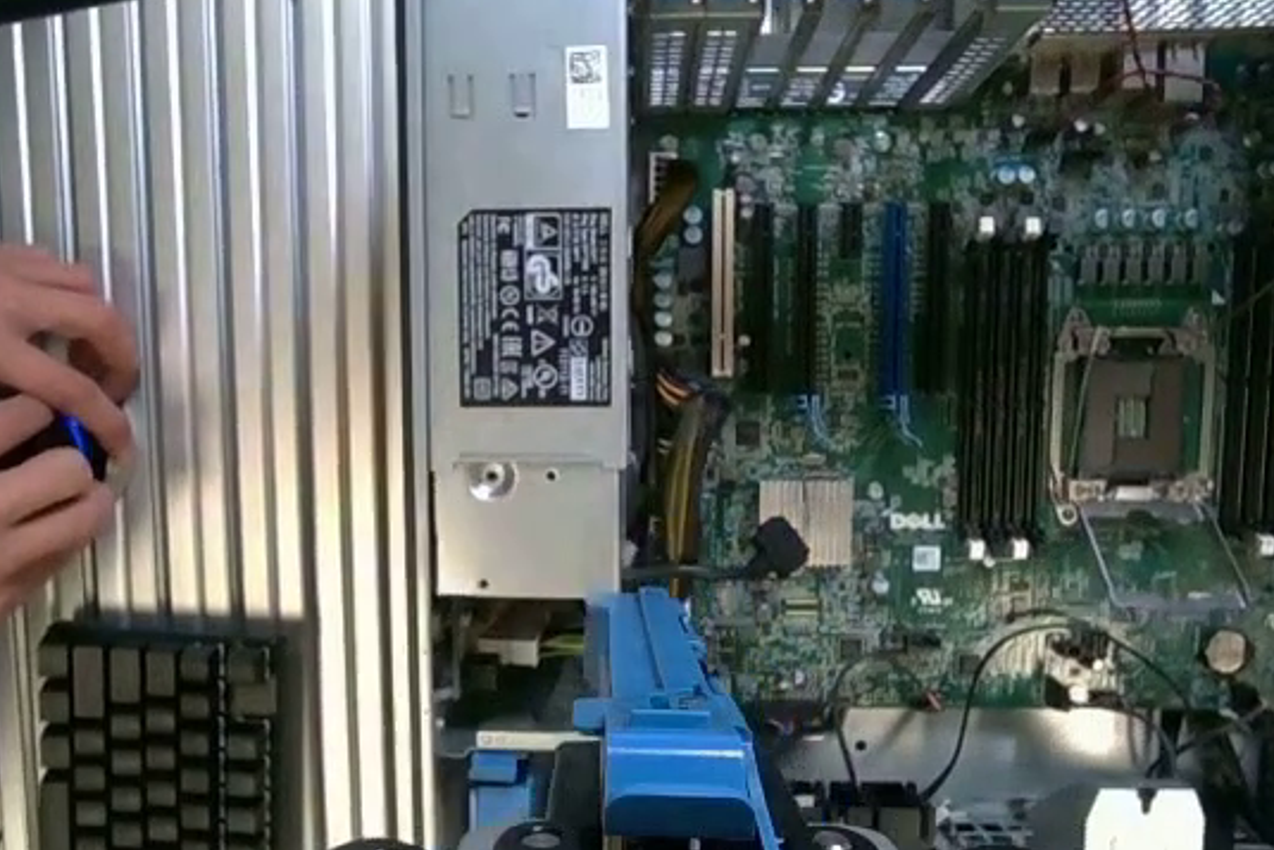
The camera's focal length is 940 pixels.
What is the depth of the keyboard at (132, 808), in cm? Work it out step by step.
Real size ≈ 12.1 cm
Edge pixels: (39, 808), (272, 808)
Size in pixels = 272 - 39 = 233 px
Depth = focal length · real size / size in pixels = 940 · 12.1 / 233 = 48.8 cm
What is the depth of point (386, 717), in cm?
49.3
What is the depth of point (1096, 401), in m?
0.444
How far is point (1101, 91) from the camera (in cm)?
41.6
